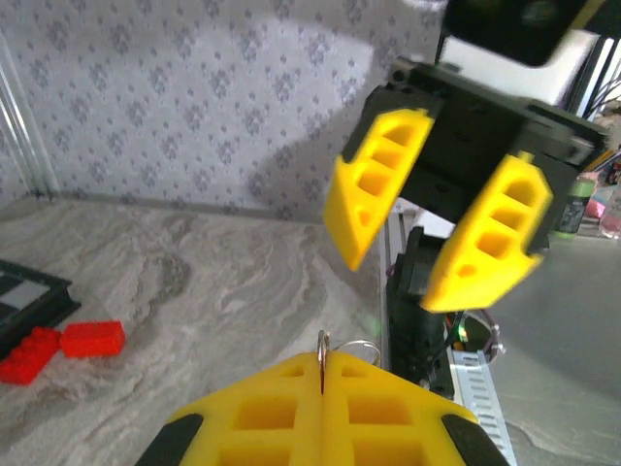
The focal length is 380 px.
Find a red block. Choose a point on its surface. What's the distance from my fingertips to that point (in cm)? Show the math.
Where the fingertips would meet: pixel (320, 376), depth ~ 9.3 cm
Red block: pixel (29, 358), depth ~ 42.0 cm
Forward = object depth - fingertip depth = 42.0 - 9.3 = 32.7 cm
Right of the fingertips ~ -32.0 cm
Down from the fingertips ~ 10.4 cm
Straight-line distance = sqrt(forward**2 + right**2 + down**2) = sqrt(32.7**2 + (-32.0)**2 + 10.4**2) = 46.9 cm
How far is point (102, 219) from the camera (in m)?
0.70
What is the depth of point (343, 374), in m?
0.08
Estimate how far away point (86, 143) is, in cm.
77.5
